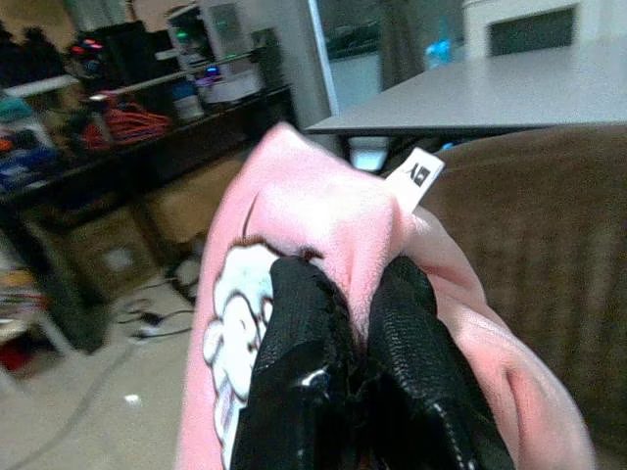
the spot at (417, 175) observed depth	11.3 cm
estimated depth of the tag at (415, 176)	11.2 cm
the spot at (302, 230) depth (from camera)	9.6 cm
